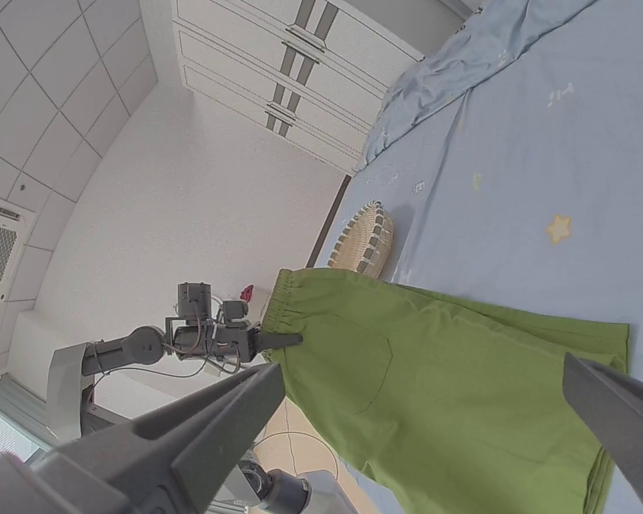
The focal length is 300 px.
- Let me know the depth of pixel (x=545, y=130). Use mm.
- 334 mm.
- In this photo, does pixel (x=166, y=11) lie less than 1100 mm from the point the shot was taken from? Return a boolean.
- False
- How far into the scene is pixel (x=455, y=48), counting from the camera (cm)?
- 73.5 cm.
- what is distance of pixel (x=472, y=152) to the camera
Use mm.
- 515 mm.
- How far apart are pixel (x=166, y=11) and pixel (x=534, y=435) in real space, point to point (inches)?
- 143.7 in.
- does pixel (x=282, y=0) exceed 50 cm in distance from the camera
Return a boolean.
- True
